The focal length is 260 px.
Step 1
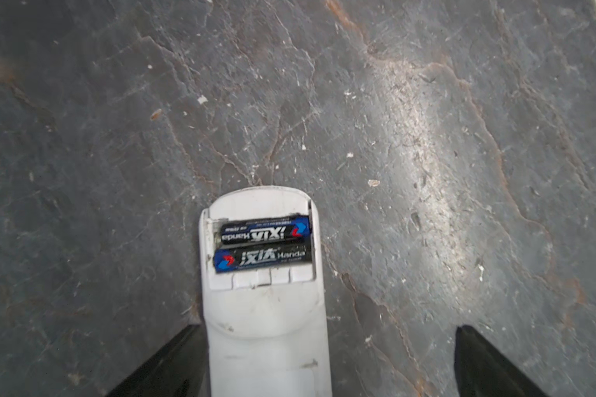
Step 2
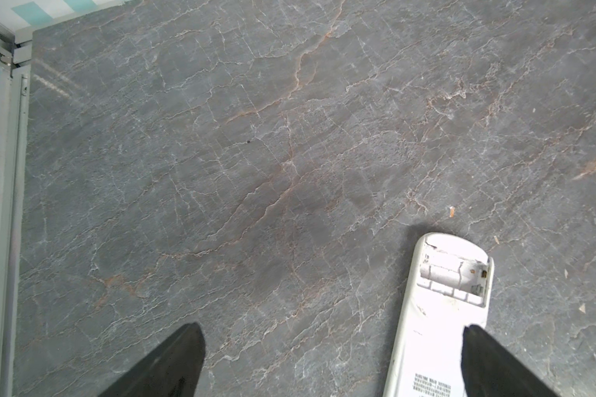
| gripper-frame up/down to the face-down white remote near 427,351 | 8.7 centimetres down |
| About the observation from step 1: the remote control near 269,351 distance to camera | 12.0 centimetres |
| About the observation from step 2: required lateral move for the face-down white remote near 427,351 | right |
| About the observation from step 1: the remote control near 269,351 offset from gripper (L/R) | 2.6 centimetres left |
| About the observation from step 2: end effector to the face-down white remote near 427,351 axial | 5.5 centimetres |
